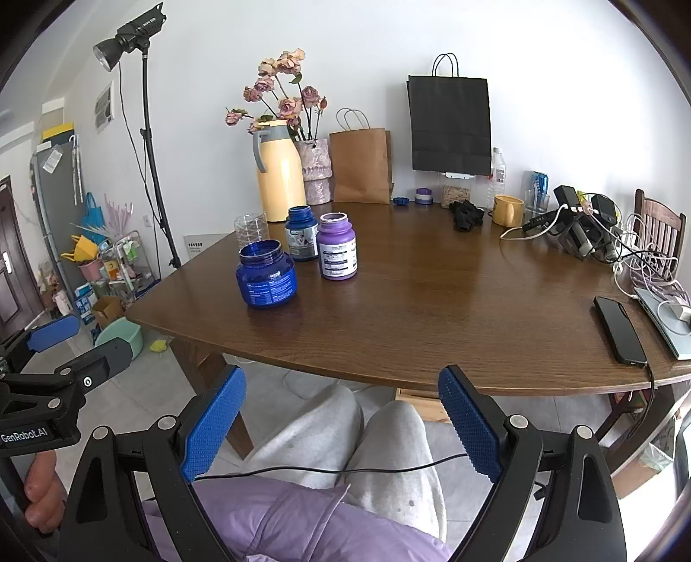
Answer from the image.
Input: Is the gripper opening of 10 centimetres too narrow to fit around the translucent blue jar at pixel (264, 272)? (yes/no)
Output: no
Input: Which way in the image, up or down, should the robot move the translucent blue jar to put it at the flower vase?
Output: up
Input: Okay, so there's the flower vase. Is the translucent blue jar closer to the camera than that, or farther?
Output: closer
